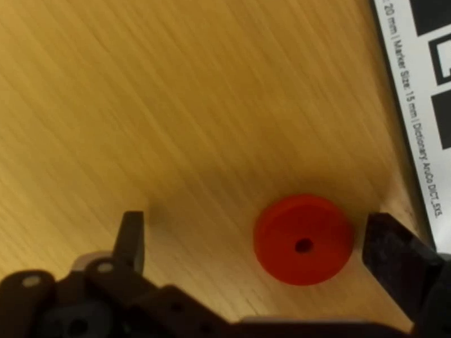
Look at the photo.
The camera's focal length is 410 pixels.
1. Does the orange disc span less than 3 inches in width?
yes
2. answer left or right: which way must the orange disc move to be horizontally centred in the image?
left
